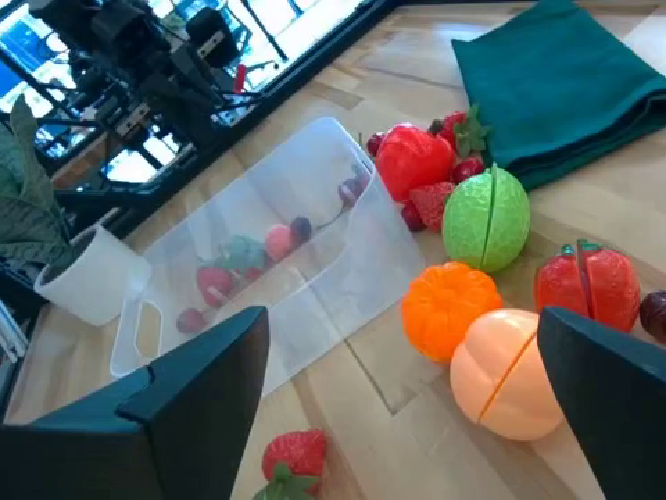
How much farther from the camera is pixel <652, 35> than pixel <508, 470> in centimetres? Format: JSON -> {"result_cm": 12}
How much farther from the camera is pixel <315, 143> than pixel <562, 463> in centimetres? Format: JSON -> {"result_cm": 18}
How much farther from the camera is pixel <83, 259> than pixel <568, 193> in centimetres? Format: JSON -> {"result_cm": 24}
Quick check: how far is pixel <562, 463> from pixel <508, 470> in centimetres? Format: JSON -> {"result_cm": 2}
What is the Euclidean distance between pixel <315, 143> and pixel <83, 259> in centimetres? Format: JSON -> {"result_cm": 31}
